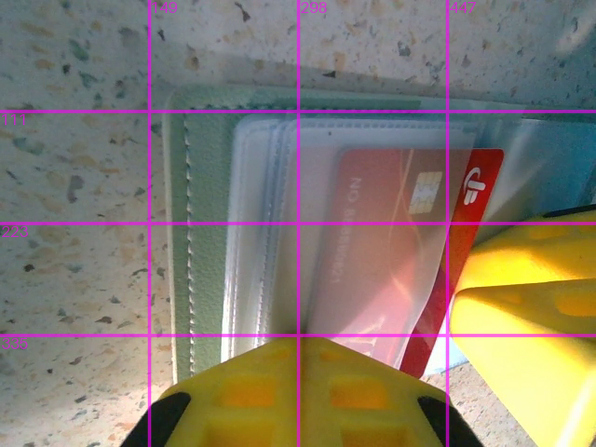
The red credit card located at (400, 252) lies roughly 37 mm from the fingertips.
